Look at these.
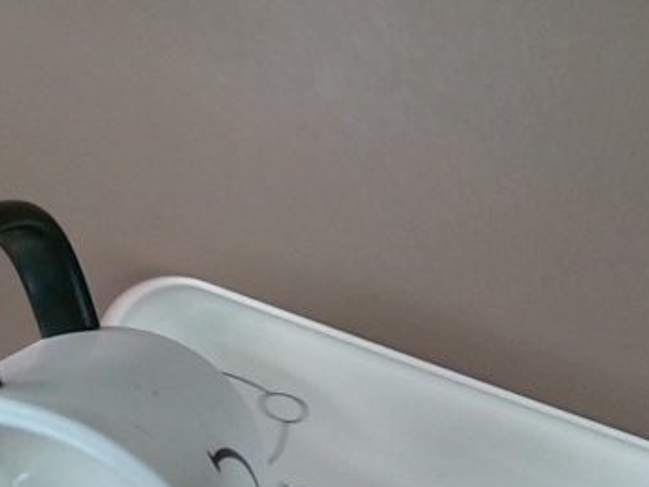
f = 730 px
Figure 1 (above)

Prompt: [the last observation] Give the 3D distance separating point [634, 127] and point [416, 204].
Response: 3.4 inches

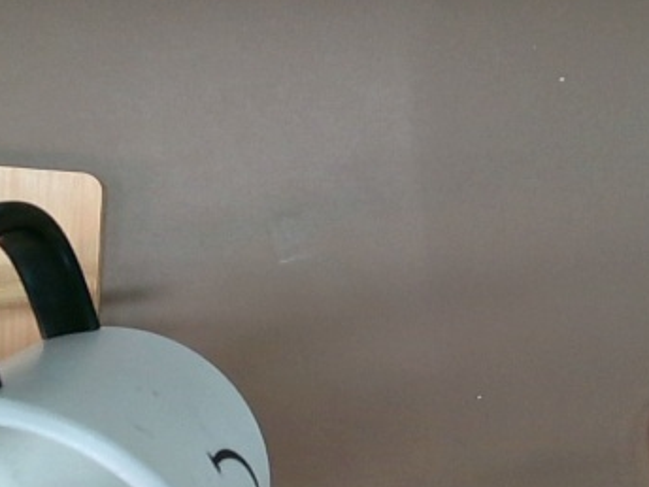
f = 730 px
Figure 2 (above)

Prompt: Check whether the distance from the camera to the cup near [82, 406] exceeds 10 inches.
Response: no

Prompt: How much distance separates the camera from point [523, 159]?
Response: 20.4 inches

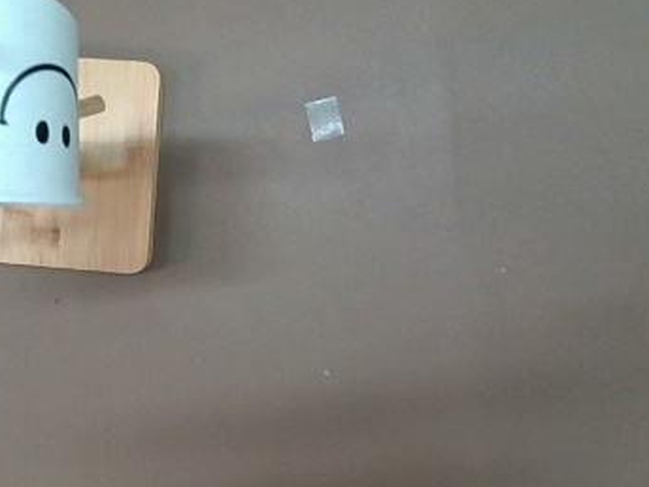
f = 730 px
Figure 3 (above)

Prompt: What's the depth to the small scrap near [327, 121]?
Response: 22.0 inches

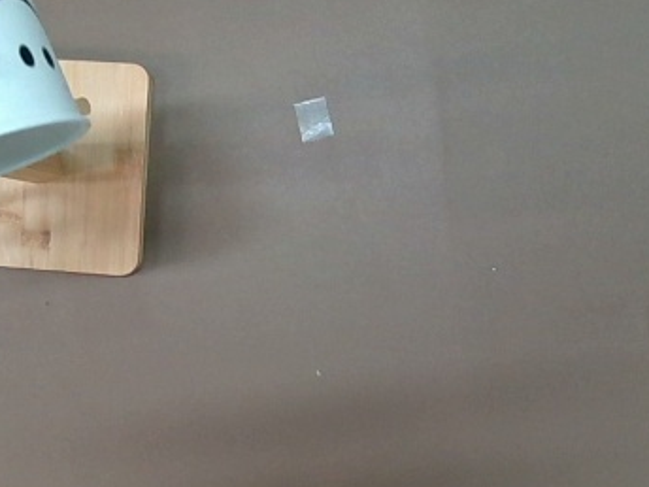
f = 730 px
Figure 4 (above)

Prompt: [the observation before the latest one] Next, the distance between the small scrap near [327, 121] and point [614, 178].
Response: 8.5 inches

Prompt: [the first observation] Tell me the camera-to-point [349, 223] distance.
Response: 11.6 inches

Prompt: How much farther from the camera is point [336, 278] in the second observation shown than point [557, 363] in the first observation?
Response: 8.2 inches

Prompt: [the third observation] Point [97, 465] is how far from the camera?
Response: 21.9 inches

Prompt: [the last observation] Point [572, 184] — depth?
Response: 21.8 inches

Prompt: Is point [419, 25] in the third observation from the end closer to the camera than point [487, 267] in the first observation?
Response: no

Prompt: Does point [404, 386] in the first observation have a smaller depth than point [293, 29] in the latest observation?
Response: yes

